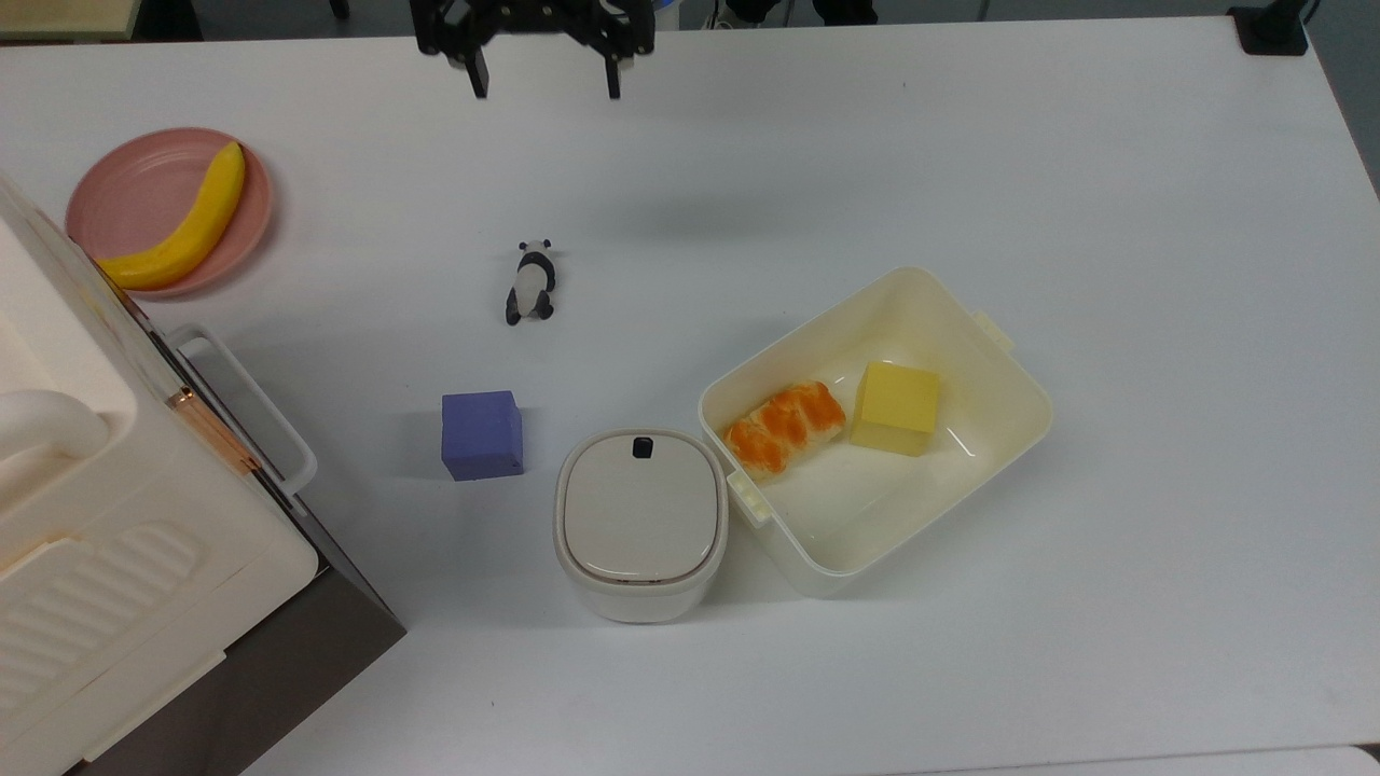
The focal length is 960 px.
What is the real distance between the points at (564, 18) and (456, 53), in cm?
8.6
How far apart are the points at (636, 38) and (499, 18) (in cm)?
8.6
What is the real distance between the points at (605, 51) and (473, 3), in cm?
8.6
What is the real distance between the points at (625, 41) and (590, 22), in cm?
2.6
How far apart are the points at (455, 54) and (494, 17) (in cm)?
5.2
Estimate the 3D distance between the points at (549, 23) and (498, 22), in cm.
3.1
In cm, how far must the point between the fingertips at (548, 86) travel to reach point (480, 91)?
4.7
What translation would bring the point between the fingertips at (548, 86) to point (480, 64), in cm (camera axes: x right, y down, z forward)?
-4.4, -1.0, -1.8
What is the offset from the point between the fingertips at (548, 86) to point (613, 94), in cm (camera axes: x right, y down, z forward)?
4.7, 0.9, -1.1
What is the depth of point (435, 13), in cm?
60.0
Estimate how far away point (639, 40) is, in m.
0.614
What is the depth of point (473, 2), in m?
0.589
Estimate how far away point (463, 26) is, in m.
0.633
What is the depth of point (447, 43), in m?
0.628
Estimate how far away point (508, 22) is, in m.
0.592
